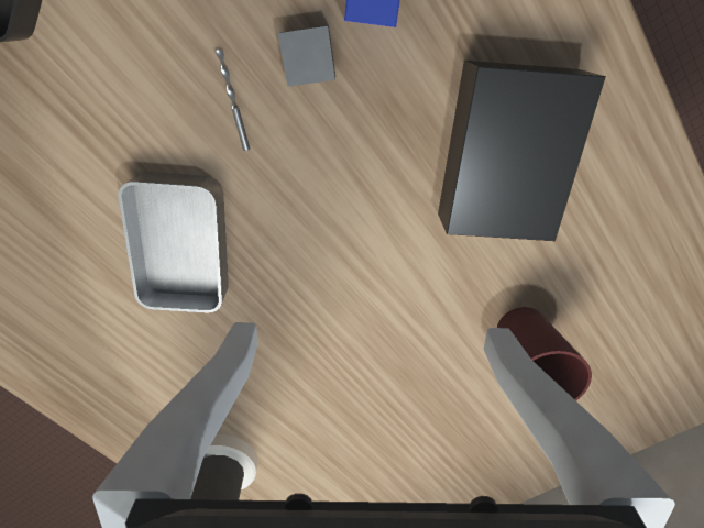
Comparing the box @ 516,149 with the cup @ 546,343, the nearer to the camera is the box.
Comparing the block @ 307,55 with the tray @ 175,241, the nearer to the camera is the block.
Of the spot at pixel 46,113 and the spot at pixel 248,386, the one sitting further away is the spot at pixel 248,386.
The spot at pixel 228,36 appears at a camera distance of 38.1 centimeters.
Depth-wise, of the spot at pixel 476,317 and the spot at pixel 410,486, the nearer is the spot at pixel 476,317.
The estimated distance from the spot at pixel 147,300 to the spot at pixel 248,386 is 16.0 centimeters.
